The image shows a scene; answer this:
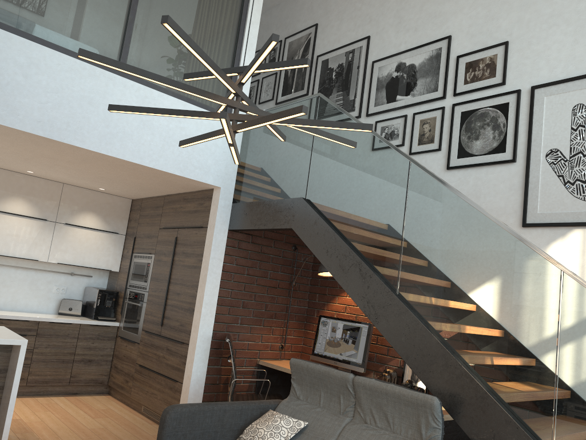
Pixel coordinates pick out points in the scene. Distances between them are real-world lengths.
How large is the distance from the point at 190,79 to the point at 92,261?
15.3 ft

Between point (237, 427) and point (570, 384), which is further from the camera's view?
point (237, 427)

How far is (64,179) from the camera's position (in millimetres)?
5743

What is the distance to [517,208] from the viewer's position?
413 cm

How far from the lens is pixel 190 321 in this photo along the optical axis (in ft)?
16.2

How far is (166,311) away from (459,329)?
3291 mm

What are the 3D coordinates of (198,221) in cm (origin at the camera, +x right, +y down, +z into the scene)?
(-97, 1, 521)

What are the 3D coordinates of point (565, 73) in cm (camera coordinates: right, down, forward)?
(218, -117, 406)

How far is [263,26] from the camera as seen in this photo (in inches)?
300

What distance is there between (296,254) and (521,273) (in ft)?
9.82

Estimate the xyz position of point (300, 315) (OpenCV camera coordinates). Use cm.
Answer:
(8, 106, 566)

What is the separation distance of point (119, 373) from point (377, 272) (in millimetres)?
3743

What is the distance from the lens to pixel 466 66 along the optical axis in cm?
475

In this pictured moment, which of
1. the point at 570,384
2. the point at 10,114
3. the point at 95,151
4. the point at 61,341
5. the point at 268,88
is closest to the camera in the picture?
the point at 570,384

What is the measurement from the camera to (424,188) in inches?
136

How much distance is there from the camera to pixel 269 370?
5330 millimetres

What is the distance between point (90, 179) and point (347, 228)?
311 centimetres

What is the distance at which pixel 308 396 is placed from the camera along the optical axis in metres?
3.65

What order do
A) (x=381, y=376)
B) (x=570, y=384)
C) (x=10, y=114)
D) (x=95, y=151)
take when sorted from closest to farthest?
(x=570, y=384) < (x=10, y=114) < (x=95, y=151) < (x=381, y=376)

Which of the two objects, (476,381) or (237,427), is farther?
(237,427)

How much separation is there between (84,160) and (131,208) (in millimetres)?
1964

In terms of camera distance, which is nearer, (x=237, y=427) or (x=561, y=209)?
(x=237, y=427)

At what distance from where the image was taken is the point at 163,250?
223 inches
